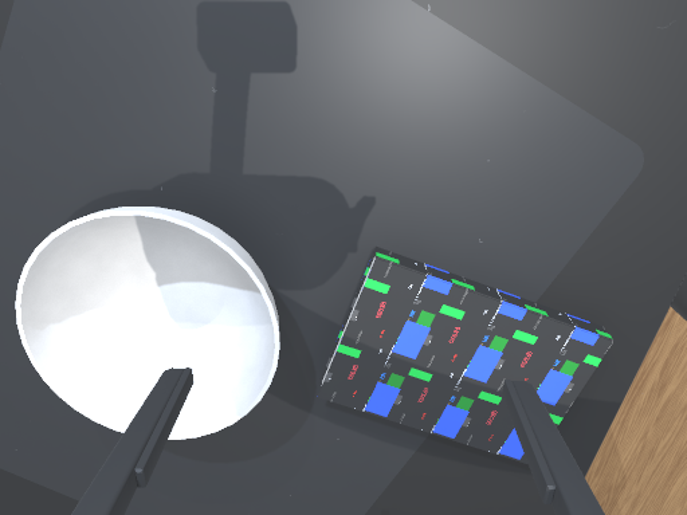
> Estimate depth: the bowl at pixel (148,317). Give it in cm.
The camera is 40.4 centimeters from the bowl at pixel (148,317).
> Estimate depth: the spot at (183,500). Give it in cm.
The camera is 48.2 centimeters from the spot at (183,500).
> Estimate depth: the book at pixel (455,353). Give it in cm.
The camera is 38.9 centimeters from the book at pixel (455,353).
> Estimate depth: the spot at (238,59). Give it in cm.
The camera is 33.5 centimeters from the spot at (238,59).
> Estimate depth: the spot at (581,196). Give it in cm.
The camera is 36.1 centimeters from the spot at (581,196).
